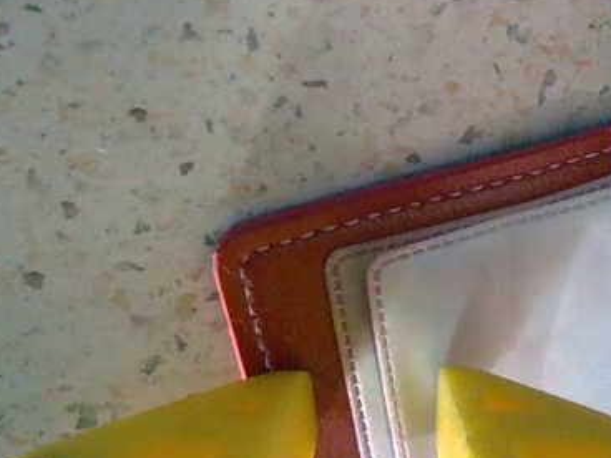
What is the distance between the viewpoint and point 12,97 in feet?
0.234

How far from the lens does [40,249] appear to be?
79 mm

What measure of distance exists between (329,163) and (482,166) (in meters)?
0.022

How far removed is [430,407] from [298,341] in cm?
2.4

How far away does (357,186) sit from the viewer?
87mm

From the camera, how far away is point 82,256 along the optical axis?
8.1 cm

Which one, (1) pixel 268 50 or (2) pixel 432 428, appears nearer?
(1) pixel 268 50

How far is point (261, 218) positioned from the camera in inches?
3.33

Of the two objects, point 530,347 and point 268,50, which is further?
point 530,347

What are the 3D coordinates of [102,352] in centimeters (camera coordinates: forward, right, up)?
(8.7, -2.6, -1.5)

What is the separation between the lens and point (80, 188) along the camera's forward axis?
3.04 inches

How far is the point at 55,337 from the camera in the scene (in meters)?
0.084

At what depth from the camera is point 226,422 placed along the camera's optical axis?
2.99 inches

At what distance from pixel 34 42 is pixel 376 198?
0.045 m

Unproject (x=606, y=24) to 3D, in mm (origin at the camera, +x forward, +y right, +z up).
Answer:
(88, 44, 29)

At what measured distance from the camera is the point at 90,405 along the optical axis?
89 mm

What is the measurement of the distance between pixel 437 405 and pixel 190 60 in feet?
0.190

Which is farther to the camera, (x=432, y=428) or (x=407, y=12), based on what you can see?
(x=432, y=428)

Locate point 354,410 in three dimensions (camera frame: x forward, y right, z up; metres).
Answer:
(0.096, 0.007, -0.026)

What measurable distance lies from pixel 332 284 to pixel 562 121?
42 millimetres

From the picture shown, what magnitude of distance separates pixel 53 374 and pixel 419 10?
0.065 metres
